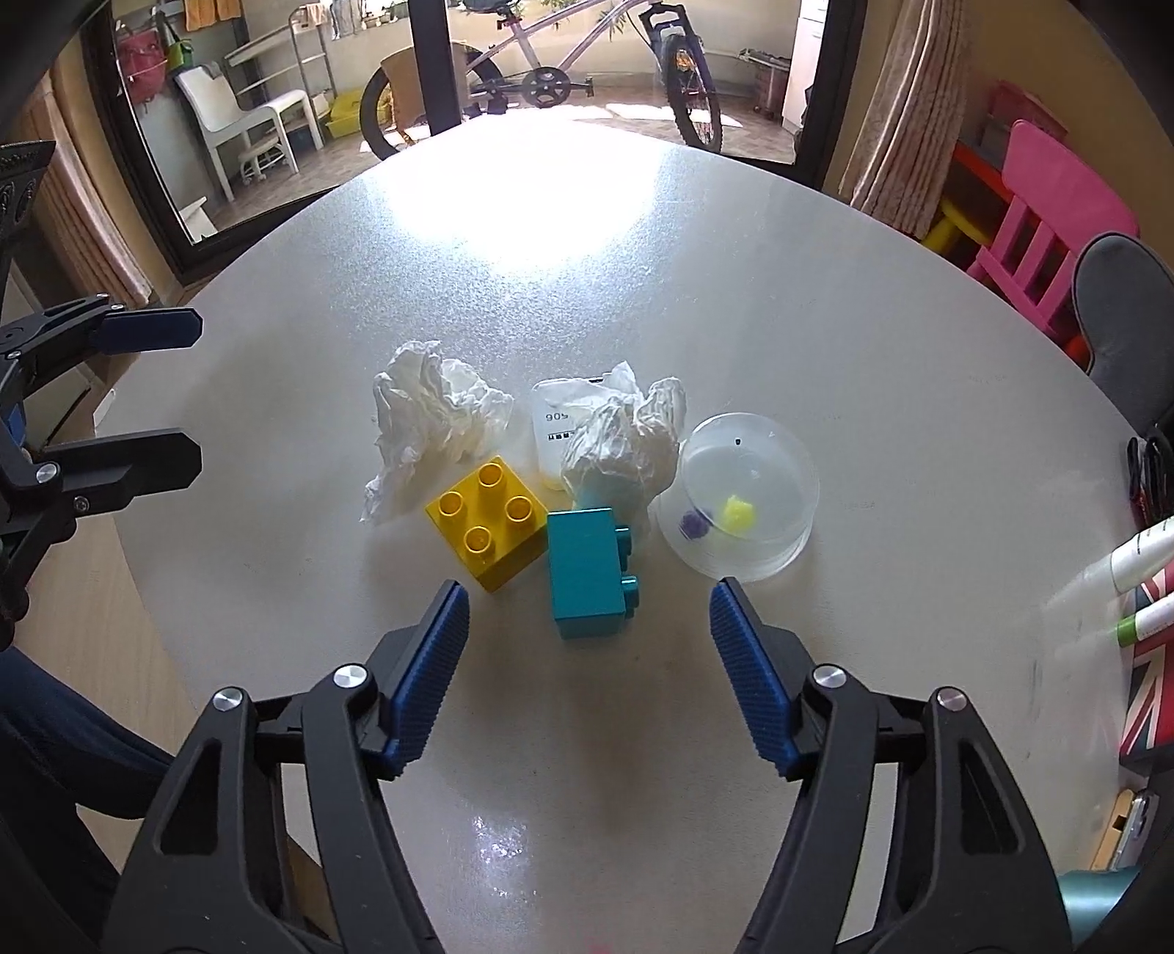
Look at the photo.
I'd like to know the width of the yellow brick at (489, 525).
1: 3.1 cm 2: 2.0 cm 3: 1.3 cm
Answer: 1
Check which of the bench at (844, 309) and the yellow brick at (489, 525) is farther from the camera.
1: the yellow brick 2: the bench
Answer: 2
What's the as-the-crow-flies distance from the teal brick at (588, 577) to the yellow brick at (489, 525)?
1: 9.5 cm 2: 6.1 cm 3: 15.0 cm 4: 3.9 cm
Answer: 4
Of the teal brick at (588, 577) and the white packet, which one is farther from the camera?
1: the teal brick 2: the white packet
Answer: 2
